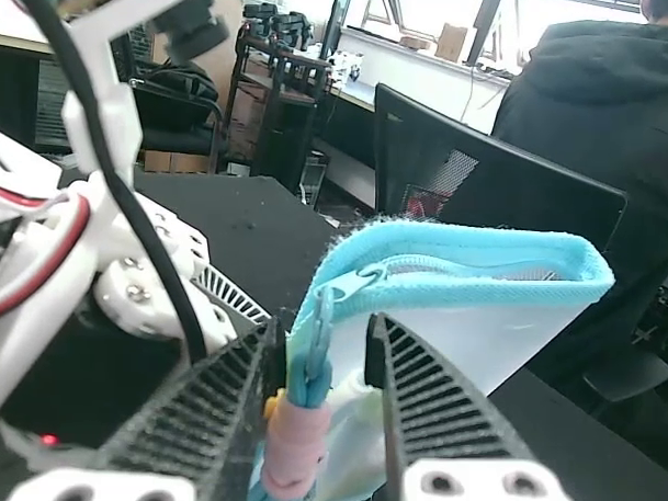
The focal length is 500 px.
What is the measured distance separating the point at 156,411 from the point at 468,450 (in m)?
0.06

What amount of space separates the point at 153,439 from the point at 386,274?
92mm

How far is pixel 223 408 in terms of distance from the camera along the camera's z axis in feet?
0.31

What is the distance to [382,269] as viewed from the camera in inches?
6.27

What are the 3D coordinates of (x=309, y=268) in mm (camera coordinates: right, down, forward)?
(-26, 19, 524)

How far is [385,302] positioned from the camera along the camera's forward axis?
0.15 meters

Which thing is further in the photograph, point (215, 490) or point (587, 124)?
point (587, 124)

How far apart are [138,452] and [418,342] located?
0.06m

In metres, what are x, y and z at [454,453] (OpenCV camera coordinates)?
(0.020, 0.033, 0.082)

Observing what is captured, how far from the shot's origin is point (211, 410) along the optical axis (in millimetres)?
92

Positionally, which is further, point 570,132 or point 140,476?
point 570,132

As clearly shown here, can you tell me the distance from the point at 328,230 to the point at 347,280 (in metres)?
0.47

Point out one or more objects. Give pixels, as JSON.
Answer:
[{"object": "pink-tipped cord", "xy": [297, 435]}]

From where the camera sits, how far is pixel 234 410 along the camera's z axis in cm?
9.3

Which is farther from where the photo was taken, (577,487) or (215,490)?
(577,487)

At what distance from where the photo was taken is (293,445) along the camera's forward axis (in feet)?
0.44

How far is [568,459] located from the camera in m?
0.39

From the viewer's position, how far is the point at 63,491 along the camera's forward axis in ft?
0.22
